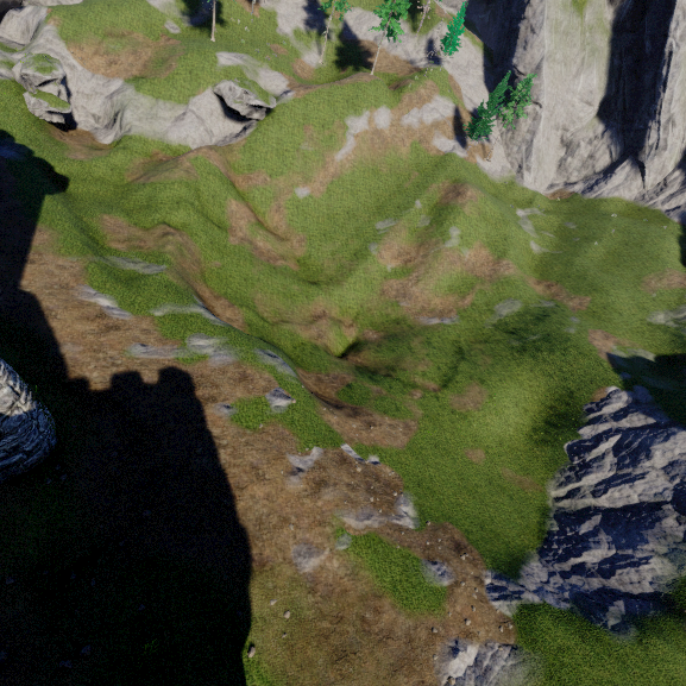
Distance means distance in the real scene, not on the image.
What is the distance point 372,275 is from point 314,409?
81.1ft

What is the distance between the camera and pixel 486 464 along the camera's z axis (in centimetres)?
3005

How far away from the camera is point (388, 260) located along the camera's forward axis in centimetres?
4804

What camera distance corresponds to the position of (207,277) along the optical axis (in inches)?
1421

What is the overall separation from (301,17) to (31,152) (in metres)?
48.0

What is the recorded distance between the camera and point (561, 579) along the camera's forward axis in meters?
21.8

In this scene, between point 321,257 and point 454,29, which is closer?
point 321,257

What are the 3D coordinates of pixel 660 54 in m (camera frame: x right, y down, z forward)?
(46.46, -42.17, 56.33)

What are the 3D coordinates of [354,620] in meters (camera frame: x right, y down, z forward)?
(0.52, 12.07, 16.14)

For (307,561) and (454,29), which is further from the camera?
(454,29)

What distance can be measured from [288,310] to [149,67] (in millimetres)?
37256

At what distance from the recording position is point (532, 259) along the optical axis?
53035 mm

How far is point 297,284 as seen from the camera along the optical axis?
42.6m

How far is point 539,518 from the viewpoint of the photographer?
26772 mm

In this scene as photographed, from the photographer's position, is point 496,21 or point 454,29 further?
point 496,21

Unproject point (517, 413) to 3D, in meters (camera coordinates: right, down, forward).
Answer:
(16.16, 6.53, 34.67)

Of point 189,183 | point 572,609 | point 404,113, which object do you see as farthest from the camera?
point 404,113

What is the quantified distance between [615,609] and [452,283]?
35096 mm

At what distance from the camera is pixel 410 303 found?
148ft

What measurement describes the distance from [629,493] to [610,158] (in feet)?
192

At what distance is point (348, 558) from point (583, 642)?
11947 millimetres

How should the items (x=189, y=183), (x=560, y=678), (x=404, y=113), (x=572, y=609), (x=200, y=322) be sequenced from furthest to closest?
(x=404, y=113) → (x=189, y=183) → (x=200, y=322) → (x=572, y=609) → (x=560, y=678)

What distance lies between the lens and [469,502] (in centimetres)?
2612
